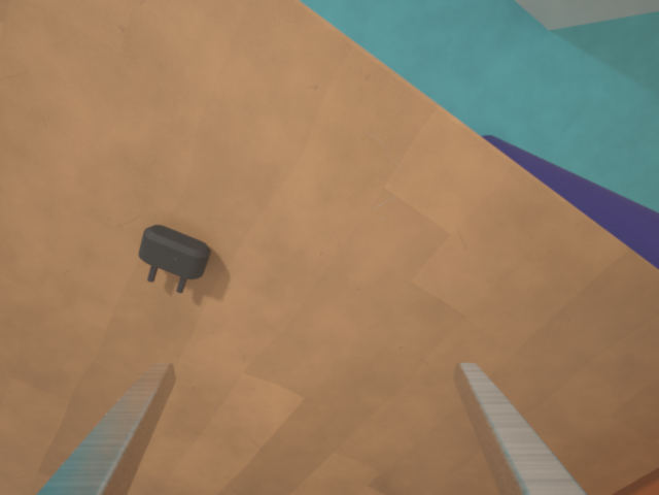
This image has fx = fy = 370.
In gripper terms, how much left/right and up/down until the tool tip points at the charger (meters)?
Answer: 0.085 metres left, then 0.001 metres up
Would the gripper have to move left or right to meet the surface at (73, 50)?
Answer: left
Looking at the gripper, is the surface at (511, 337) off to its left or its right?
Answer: right
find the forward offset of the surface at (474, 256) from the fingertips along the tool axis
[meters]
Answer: roughly 0.100 metres
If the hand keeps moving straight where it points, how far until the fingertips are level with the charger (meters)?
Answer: roughly 0.094 metres
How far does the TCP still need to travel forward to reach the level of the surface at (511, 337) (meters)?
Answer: roughly 0.098 metres
